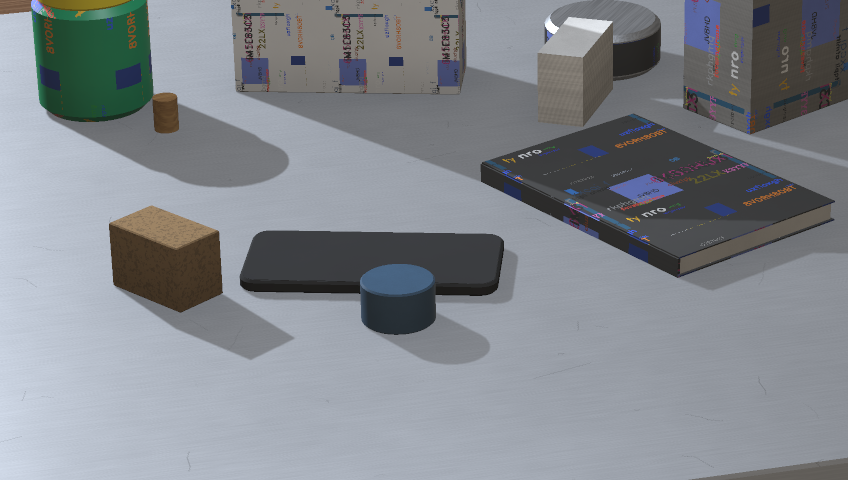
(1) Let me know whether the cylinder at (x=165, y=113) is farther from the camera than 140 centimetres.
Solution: Yes.
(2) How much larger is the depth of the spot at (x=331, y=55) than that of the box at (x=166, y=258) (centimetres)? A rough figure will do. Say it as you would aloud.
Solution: Thirty-two centimetres.
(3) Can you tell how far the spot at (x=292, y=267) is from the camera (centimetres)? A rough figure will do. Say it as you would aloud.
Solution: One hundred seventy-seven centimetres.
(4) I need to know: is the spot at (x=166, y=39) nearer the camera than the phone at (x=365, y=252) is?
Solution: No.
